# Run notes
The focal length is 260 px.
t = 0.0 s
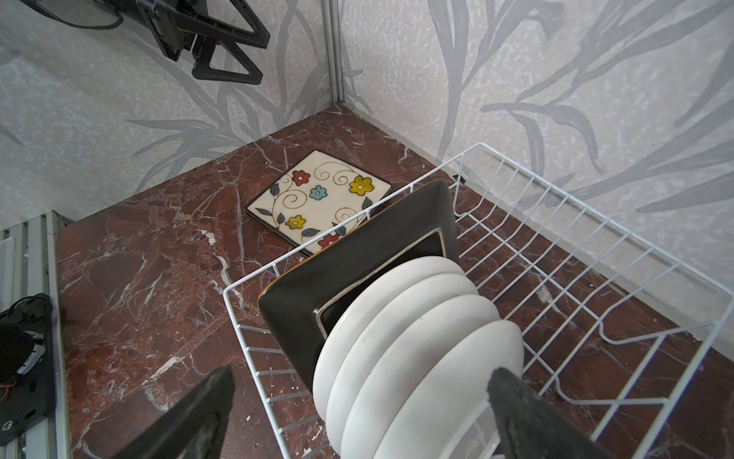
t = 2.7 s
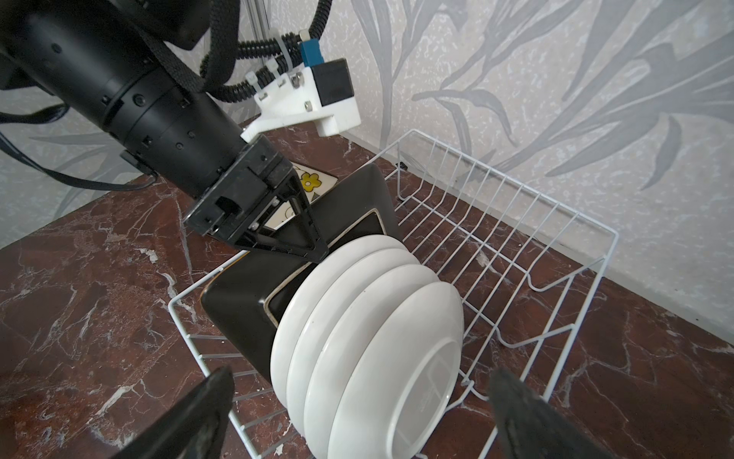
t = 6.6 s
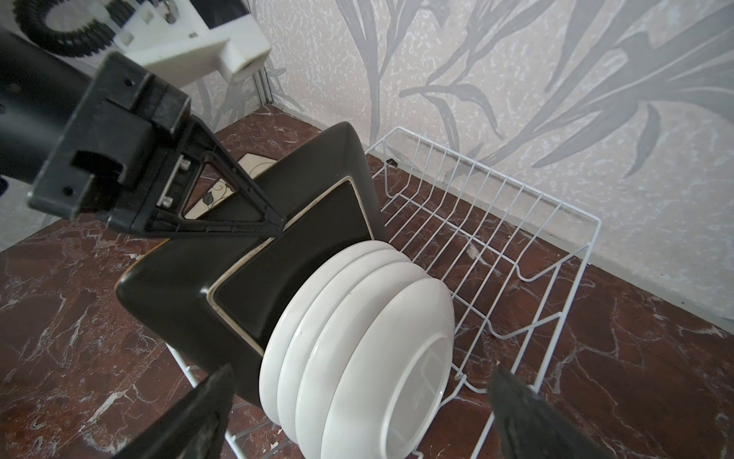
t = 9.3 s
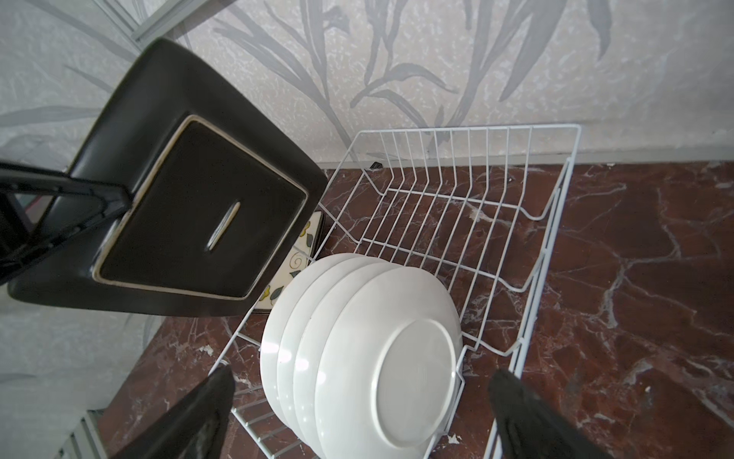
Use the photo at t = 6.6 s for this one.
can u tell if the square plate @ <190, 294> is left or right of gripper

left

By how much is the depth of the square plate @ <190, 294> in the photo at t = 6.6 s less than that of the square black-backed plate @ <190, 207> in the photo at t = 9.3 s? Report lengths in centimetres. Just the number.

5.4

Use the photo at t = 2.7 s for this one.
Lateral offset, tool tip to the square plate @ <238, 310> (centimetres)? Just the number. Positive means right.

-9.1

